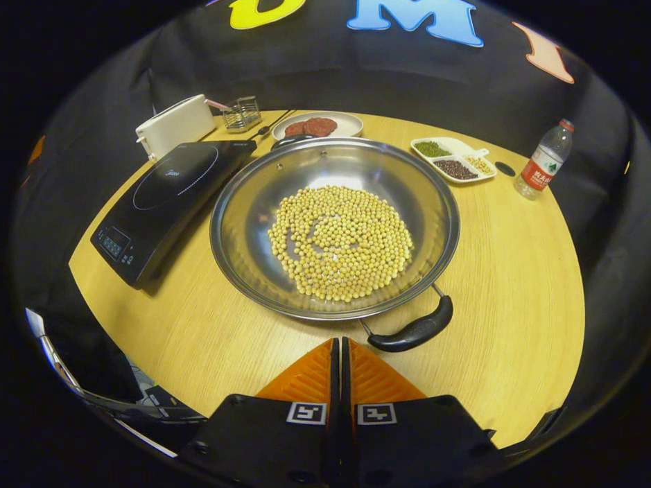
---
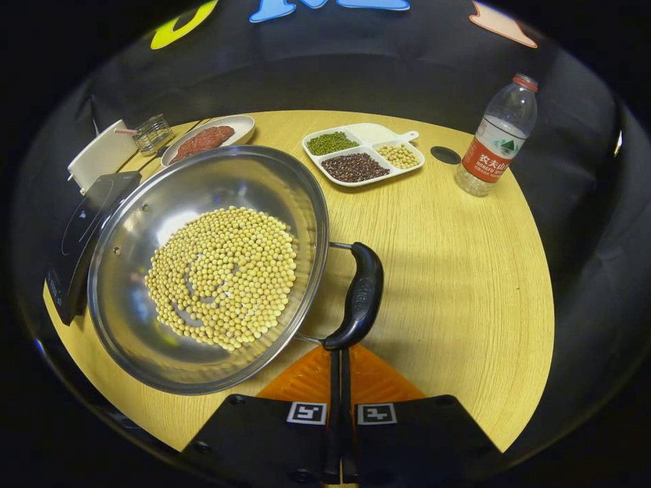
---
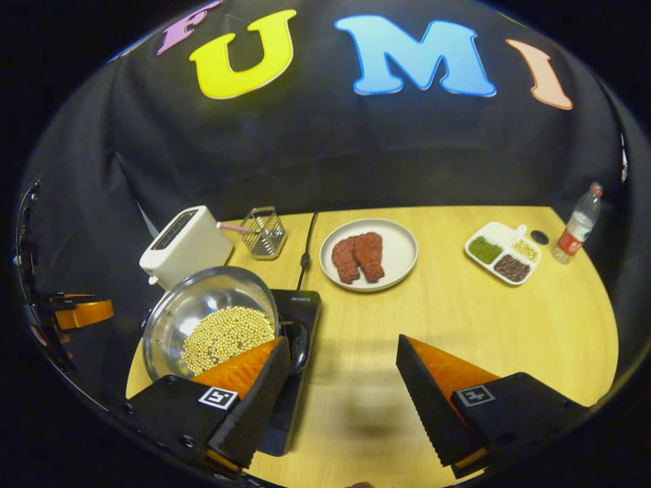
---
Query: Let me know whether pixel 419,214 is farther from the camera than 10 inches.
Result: yes
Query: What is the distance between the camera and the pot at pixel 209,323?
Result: 13.1 inches
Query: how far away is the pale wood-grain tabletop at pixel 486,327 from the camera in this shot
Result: 11.1 inches
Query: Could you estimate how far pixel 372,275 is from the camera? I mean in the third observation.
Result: 16.2 inches
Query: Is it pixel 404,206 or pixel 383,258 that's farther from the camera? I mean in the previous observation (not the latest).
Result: pixel 404,206
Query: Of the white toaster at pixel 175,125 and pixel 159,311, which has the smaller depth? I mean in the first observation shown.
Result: pixel 159,311
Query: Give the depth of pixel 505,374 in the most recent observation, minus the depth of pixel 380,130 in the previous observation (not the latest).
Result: -5.4 inches
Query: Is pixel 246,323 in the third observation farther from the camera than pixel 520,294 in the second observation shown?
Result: yes
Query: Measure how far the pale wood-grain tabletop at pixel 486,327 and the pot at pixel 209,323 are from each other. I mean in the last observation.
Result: 19.1 inches
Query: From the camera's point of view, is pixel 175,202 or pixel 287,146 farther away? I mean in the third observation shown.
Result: pixel 175,202
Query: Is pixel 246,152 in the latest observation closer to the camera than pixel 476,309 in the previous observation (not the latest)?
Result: no
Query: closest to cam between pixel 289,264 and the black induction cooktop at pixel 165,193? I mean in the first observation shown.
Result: pixel 289,264
